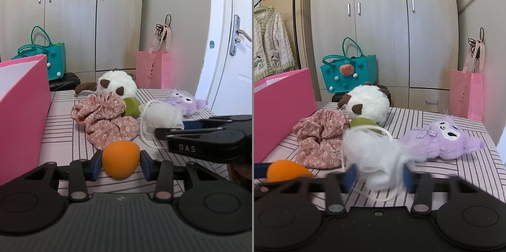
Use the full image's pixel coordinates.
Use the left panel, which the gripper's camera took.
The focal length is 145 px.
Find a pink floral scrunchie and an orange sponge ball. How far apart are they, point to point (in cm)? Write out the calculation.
Pink floral scrunchie: at (105, 120), depth: about 21.2 cm
Orange sponge ball: at (121, 159), depth: about 13.5 cm
Offset in the image plane: about 4.3 cm
Depth offset = 21.2 - 13.5 = 7.7 cm
Straight-line distance = sqrt(offset in the image plane^2 + depth offset^2) = sqrt(4.3^2 + 7.7^2) = 8.8 cm
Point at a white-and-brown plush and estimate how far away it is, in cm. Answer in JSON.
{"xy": [116, 83], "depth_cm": 27.3}
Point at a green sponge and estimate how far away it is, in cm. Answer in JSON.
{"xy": [132, 109], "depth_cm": 25.6}
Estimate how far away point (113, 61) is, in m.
1.040
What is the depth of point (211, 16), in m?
0.392
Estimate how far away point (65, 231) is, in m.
0.037
